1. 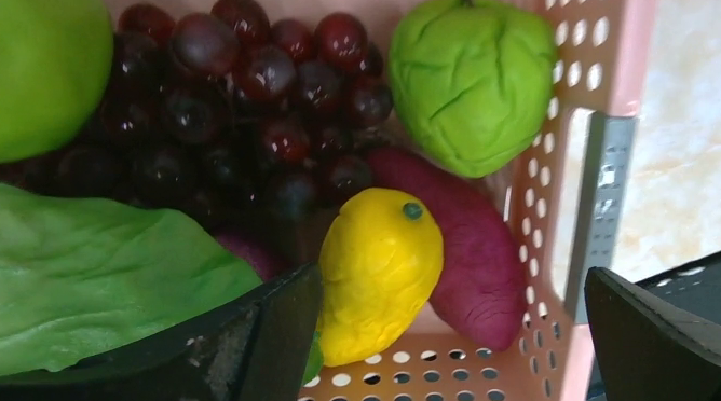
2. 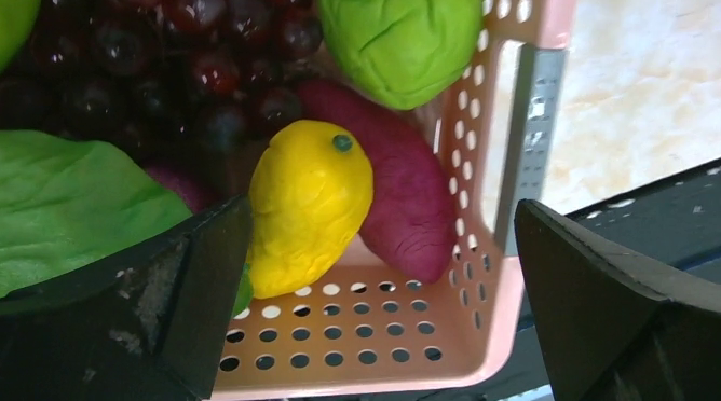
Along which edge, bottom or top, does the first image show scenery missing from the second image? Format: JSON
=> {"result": "top"}
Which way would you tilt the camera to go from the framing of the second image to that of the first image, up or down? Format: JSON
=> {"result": "up"}
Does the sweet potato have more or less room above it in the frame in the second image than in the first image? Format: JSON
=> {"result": "less"}
